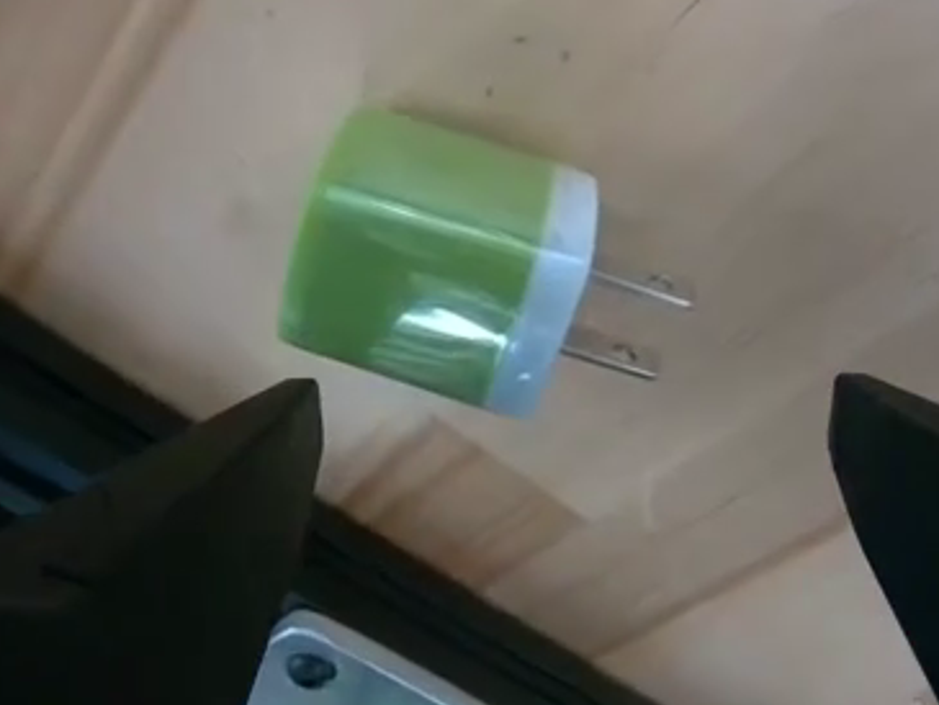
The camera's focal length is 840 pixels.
the green plug adapter from gripper fingertips:
28 millimeters
